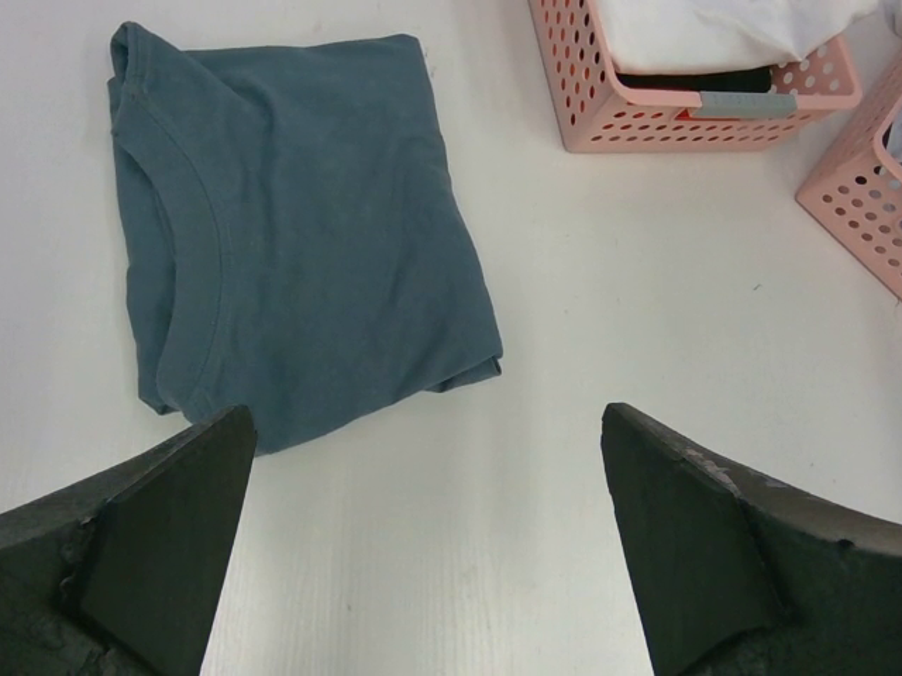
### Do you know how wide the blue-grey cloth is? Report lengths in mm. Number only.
196

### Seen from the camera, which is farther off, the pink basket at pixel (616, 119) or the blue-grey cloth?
pink basket

